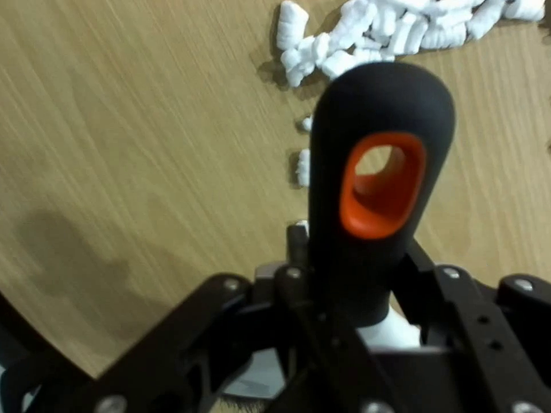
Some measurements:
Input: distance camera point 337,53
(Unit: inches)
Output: 11.6 in
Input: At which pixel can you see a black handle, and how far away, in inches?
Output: 380,97, 3.9 in
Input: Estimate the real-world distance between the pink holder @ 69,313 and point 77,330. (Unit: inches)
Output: pink holder not visible
